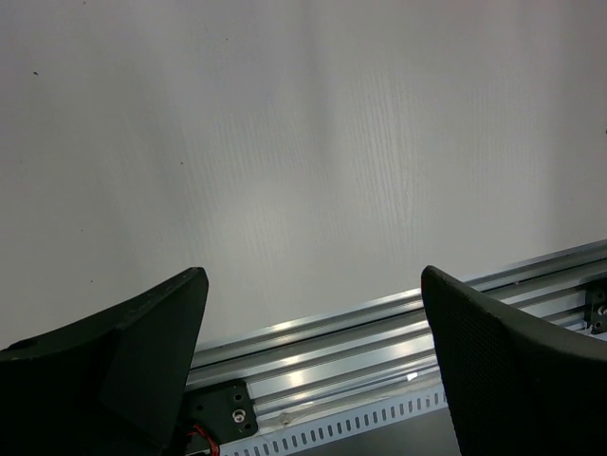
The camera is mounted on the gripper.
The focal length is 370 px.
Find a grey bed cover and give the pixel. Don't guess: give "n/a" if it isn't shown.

n/a

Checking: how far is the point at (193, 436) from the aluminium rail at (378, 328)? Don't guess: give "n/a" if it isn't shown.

22.7 centimeters

